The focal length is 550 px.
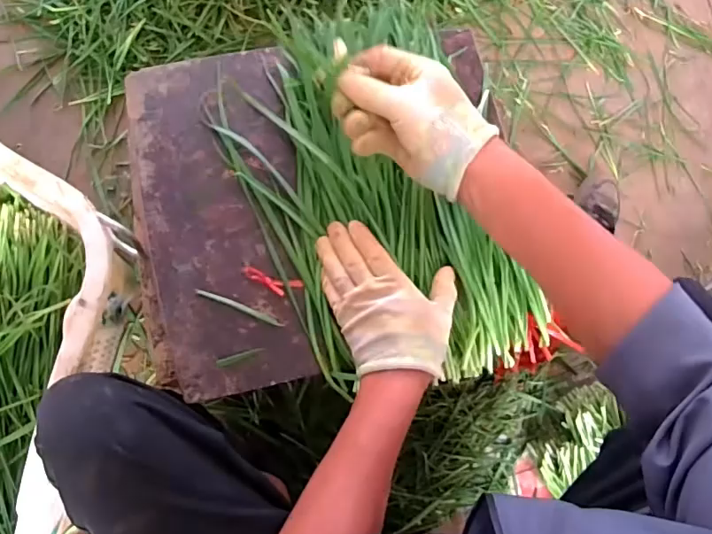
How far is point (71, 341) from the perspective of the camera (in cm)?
44.5

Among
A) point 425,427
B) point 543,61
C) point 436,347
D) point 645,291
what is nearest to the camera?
point 645,291

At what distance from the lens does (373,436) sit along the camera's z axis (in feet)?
1.53

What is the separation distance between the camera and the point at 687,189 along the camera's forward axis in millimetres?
1025

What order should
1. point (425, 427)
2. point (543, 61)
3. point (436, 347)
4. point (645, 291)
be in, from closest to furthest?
point (645, 291) → point (436, 347) → point (425, 427) → point (543, 61)

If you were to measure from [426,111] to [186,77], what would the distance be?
0.32m

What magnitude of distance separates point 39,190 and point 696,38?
141.7cm

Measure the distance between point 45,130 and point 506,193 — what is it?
77.8 centimetres

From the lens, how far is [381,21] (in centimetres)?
58.3

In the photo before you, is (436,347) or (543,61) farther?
(543,61)

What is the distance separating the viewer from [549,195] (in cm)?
37.1

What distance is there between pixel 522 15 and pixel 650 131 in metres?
0.37

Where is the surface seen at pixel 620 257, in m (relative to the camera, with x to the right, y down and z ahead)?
(0.192, -0.002, 0.365)

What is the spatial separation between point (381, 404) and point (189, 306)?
0.724 feet

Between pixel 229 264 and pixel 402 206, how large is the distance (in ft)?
0.63

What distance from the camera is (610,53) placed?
999 mm

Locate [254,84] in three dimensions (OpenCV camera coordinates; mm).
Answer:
(-118, -201, 582)

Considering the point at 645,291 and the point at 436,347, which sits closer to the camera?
the point at 645,291

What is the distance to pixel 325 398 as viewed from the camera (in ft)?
2.49

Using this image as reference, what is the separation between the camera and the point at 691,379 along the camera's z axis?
0.33 m

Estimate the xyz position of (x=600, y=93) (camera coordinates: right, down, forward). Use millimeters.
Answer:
(502, -348, 996)

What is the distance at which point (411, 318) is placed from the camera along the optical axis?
51.5cm

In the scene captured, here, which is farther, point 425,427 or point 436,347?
point 425,427
